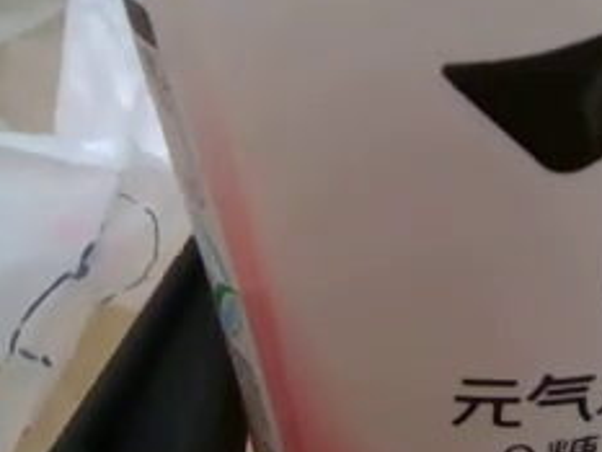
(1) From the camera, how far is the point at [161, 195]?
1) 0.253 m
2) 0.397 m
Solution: 1) 0.253 m
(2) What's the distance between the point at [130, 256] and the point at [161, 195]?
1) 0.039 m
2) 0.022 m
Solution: 2) 0.022 m
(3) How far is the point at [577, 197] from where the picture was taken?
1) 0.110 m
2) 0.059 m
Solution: 2) 0.059 m
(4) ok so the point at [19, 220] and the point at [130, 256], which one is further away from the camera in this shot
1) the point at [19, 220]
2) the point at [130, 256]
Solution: 2) the point at [130, 256]
